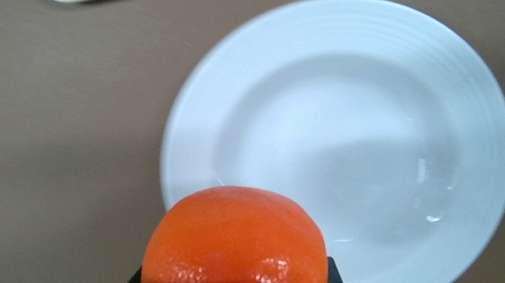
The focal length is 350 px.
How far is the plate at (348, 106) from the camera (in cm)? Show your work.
True span ≈ 21.1 cm
Opposite edges: (198, 64), (504, 209)
Span in pixels = √((504 - 198)² + (209 - 64)²) = 339 px
Depth = focal length × true span / span in pixels = 350 × 21.1 / 339 = 21.8 cm
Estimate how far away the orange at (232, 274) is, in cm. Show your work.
True span ≈ 6.7 cm
Opposite edges: (141, 274), (327, 274)
Span in pixels = 327 - 141 = 186 px
Depth = focal length × true span / span in pixels = 350 × 6.7 / 186 = 12.6 cm
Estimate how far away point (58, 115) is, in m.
0.247
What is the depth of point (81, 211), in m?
0.266
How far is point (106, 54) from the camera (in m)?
0.234
